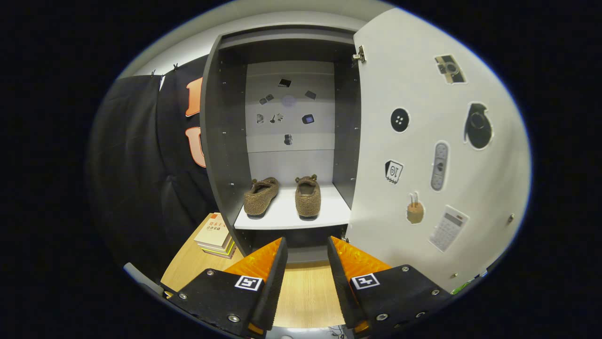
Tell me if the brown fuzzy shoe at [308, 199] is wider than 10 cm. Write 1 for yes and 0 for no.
0
